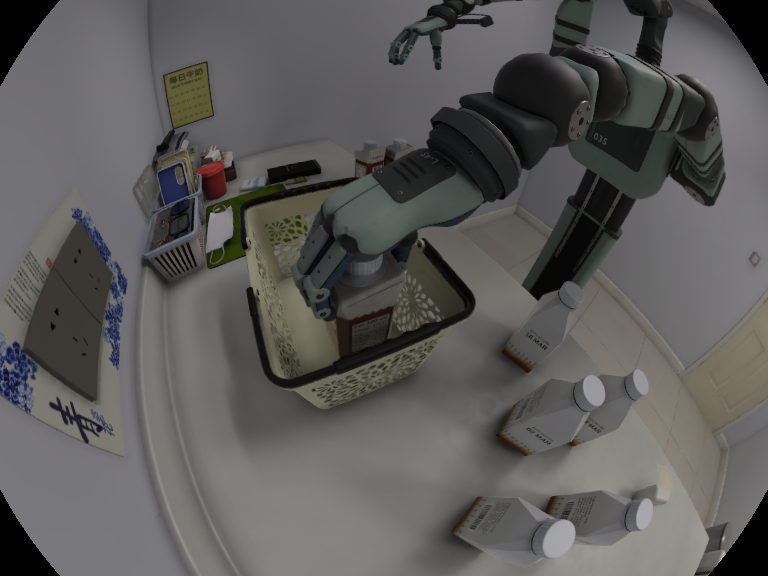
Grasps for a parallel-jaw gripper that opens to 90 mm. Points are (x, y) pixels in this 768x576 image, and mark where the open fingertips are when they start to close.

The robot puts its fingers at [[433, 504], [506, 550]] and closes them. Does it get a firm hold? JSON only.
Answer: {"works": false, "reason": "finger_hits_object"}

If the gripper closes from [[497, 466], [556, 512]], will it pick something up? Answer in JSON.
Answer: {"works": false, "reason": "slips"}

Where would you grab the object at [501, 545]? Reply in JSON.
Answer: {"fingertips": [[515, 574], [546, 497]]}

